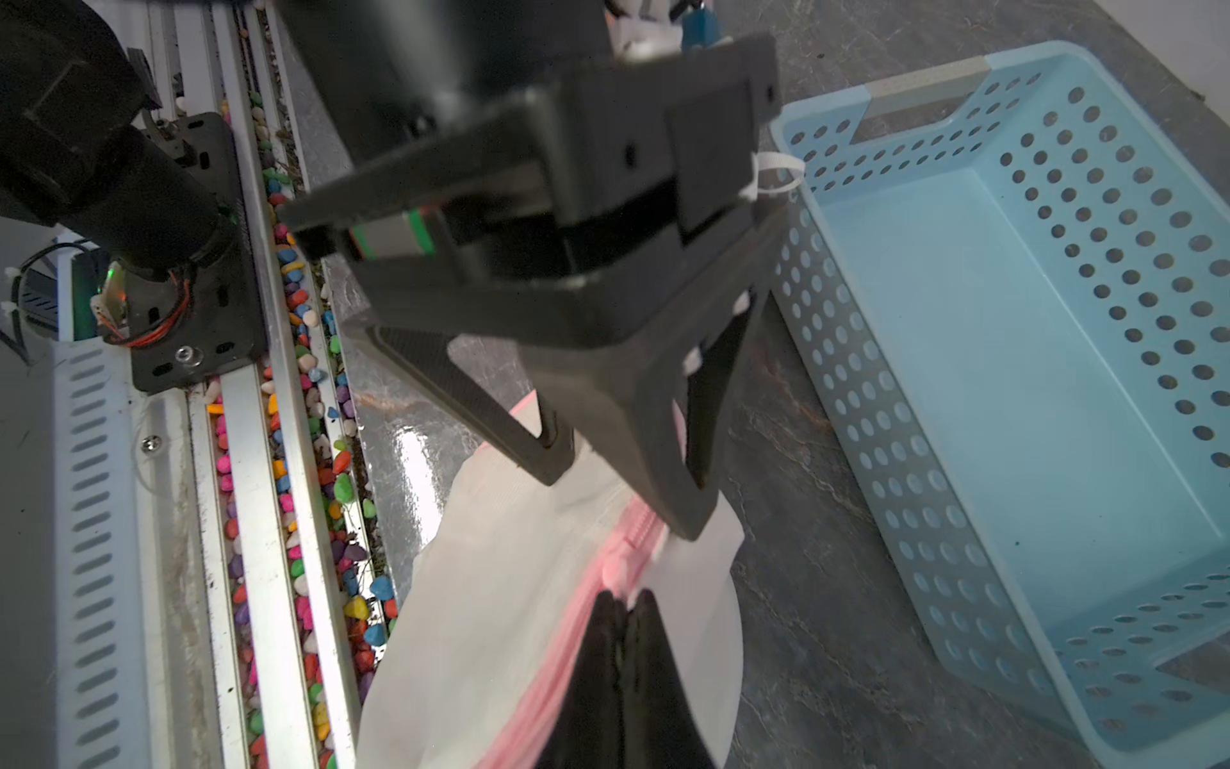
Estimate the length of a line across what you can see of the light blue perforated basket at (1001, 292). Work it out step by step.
Actual size ≈ 31.6 cm
Edges: (999, 54), (1009, 699)
Size in pixels = √((1009 - 999)² + (699 - 54)²) = 645 px
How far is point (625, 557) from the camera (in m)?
0.112
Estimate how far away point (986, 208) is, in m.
0.317
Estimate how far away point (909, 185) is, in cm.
32.2
